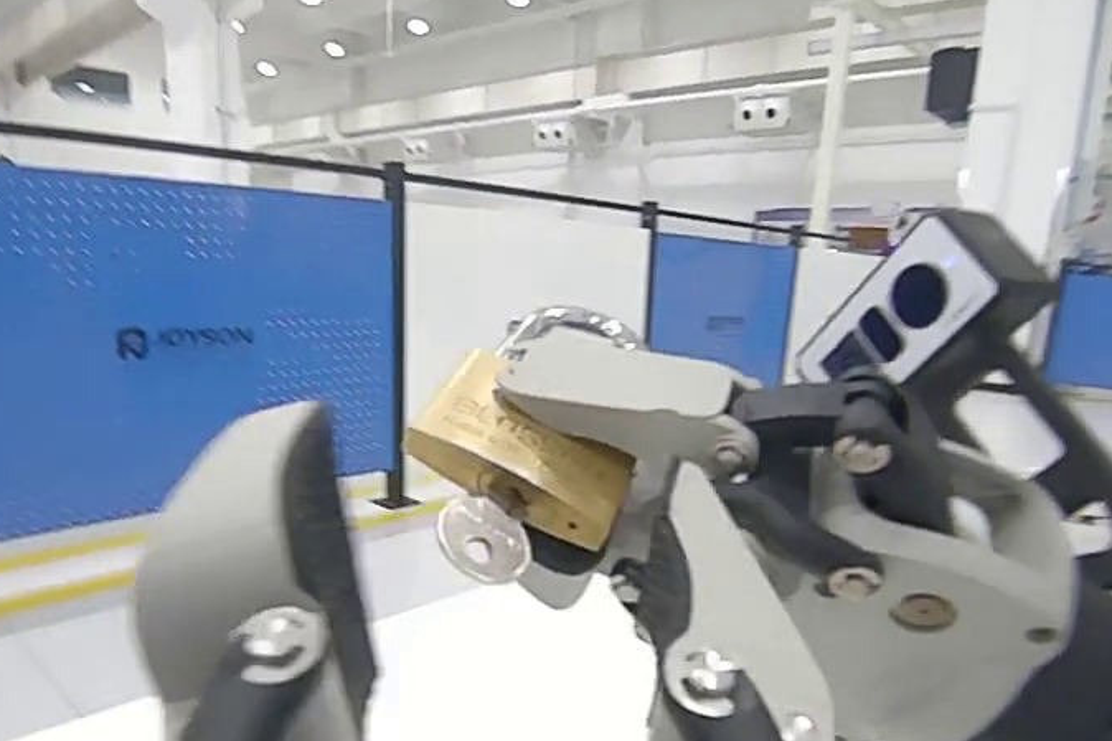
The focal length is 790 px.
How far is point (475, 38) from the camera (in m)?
6.97
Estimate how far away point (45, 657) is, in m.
1.65
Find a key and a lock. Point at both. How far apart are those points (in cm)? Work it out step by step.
Key: pixel (485, 547), depth ≈ 16.2 cm
Lock: pixel (518, 451), depth ≈ 16.0 cm
Gap in the image plane ≈ 2.1 cm
Depth gap = 16.2 - 16.0 = 0.2 cm
Distance = sqrt(gap in the image plane^2 + depth gap^2) = sqrt(2.1^2 + 0.2^2) = 2.1 cm
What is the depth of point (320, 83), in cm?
743.8
